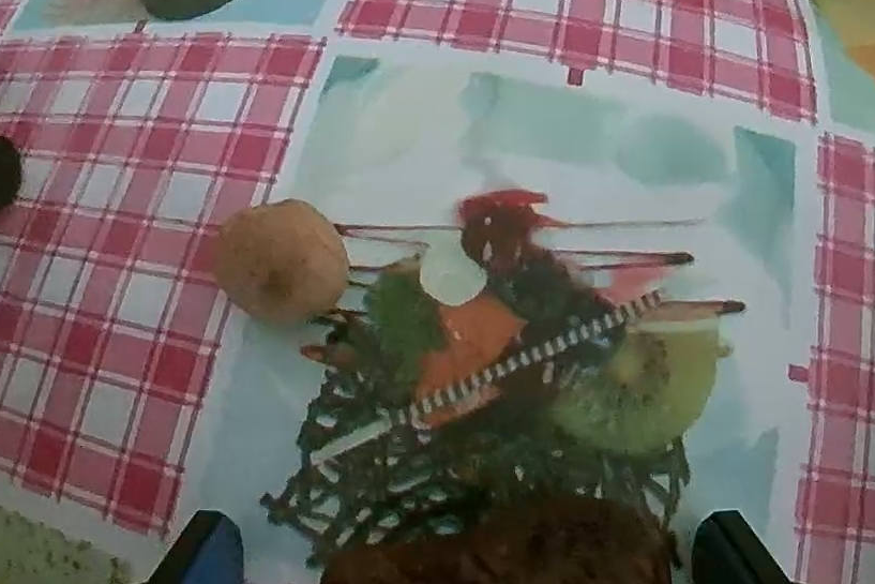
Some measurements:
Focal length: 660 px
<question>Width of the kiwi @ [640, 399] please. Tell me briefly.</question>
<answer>To fit around the kiwi @ [640, 399], the fingers should spread 0.022m.</answer>
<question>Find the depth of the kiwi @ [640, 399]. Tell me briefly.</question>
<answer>Looking through the camera, the kiwi @ [640, 399] is about 0.125m away.</answer>
